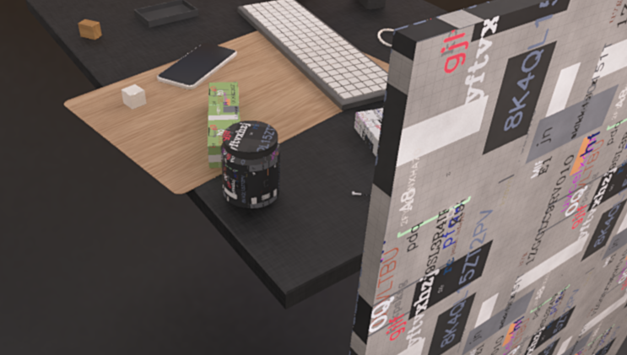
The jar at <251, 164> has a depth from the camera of 28.7 inches.
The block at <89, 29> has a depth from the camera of 44.7 inches.
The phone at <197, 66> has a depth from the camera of 41.8 inches.
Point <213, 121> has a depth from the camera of 34.1 inches.
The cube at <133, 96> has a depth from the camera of 37.2 inches.
